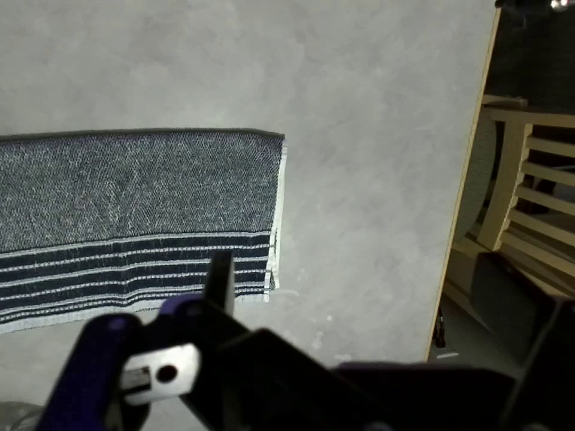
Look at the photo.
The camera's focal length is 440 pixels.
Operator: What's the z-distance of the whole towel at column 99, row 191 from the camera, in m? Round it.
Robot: Close to 0.52 meters.
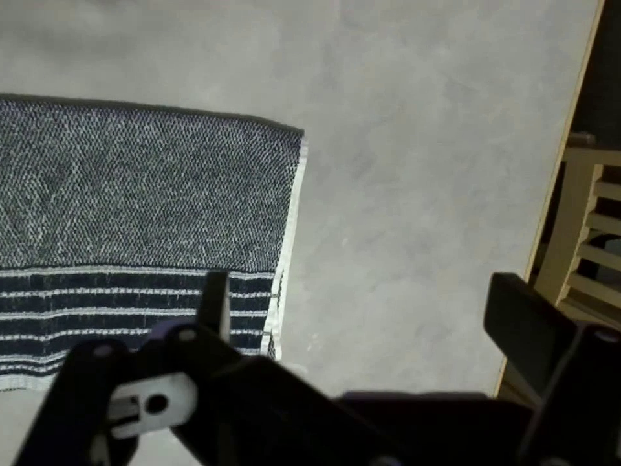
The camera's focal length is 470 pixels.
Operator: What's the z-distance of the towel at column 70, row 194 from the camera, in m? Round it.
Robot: Close to 0.37 meters.
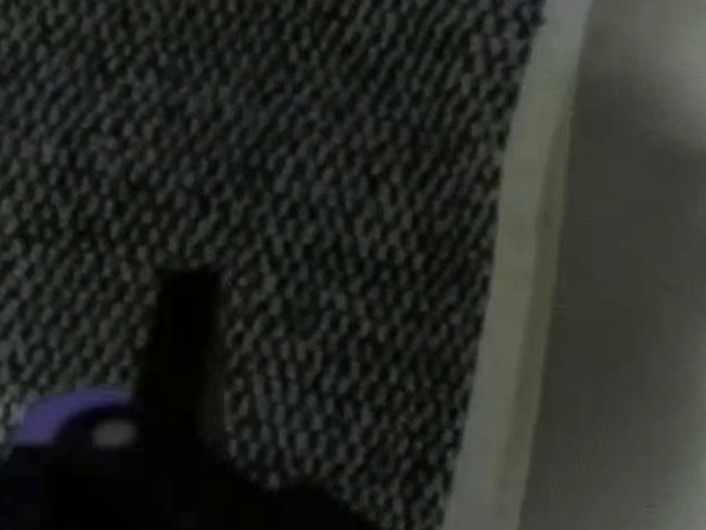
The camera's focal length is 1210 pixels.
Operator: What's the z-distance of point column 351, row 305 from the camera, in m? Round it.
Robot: Close to 0.20 meters.
